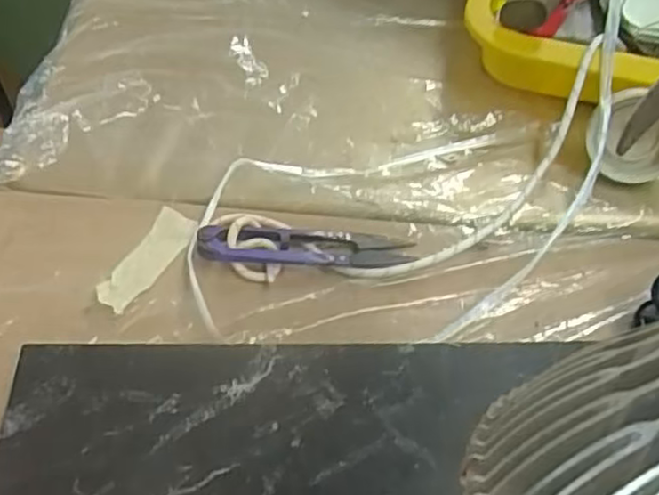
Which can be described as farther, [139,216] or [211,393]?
[139,216]

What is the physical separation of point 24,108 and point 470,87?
0.822 feet

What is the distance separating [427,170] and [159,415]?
18.3 cm

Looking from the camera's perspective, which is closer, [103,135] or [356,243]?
[356,243]

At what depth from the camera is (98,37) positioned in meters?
0.43

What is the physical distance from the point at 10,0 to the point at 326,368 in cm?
60.0

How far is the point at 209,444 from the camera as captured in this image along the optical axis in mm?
259

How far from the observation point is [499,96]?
0.40m

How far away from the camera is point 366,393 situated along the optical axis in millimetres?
274

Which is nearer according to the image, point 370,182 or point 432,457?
point 432,457

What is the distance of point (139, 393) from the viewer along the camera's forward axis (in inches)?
10.67

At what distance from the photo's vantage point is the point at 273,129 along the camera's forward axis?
0.39 meters

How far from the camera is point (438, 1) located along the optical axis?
44.7 centimetres

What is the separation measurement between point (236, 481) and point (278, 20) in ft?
0.94

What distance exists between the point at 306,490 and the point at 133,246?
0.495ft

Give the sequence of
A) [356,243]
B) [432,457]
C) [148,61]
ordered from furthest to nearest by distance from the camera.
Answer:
[148,61] > [356,243] > [432,457]

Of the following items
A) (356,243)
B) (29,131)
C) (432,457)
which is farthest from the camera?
(29,131)

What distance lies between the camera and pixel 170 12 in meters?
0.44

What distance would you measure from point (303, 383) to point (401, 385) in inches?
1.48

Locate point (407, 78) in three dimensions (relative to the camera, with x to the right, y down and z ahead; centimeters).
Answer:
(4.4, -9.5, 40.5)

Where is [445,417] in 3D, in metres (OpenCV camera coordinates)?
(0.043, 0.063, 0.268)

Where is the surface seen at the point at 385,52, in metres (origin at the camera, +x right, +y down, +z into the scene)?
(0.033, -0.114, 0.422)

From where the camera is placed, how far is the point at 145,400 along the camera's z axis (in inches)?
10.60
